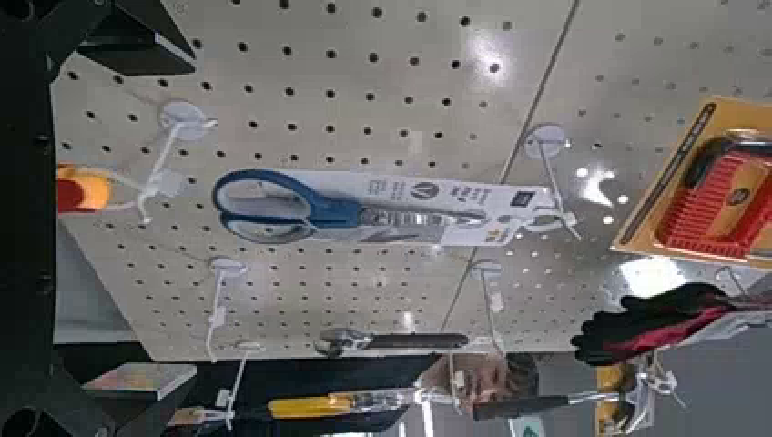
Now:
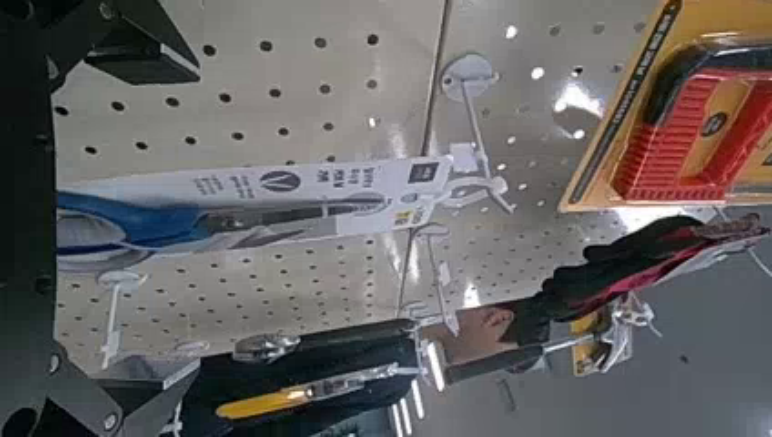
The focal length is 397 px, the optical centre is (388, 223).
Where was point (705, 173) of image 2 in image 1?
[730, 235]
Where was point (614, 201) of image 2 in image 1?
[657, 247]
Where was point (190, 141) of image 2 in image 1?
[329, 159]
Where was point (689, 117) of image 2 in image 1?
[718, 186]
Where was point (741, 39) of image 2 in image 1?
[758, 135]
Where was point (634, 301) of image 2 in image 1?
[658, 367]
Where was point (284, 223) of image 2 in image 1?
[412, 225]
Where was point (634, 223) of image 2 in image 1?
[662, 289]
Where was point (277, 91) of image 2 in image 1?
[405, 132]
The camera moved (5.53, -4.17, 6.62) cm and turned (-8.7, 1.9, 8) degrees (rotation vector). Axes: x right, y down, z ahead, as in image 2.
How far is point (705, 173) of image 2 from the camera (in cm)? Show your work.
In image 1: (730, 235)
Lens distortion: small
Without the rotation = (730, 235) rotated by (8.7, -1.9, -8) degrees = (707, 129)
Shift in y = 129 − 173 = -44 px
Pixels from centre = 129 − 223 = -94 px
Depth = (focal length × move down − pixels from centre × move ahead) / shift = (397 × (-4.17) − (-94) × 6.62) / (-44) = (-1655.49 − (-622.28)) / (-44) = -1033.21 / (-44) = 23.5 cm
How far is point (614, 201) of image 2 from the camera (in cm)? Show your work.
In image 1: (657, 247)
Lens distortion: small
Without the rotation = (657, 247) rotated by (8.7, -1.9, -8) degrees = (637, 150)
Shift in y = 150 − 201 = -51 px
Pixels from centre = 150 − 223 = -73 px
Depth = (focal length × move down − pixels from centre × move ahead) / shift = (397 × (-4.17) − (-73) × 6.62) / (-51) = (-1655.49 − (-483.26)) / (-51) = -1172.23 / (-51) = 23.0 cm
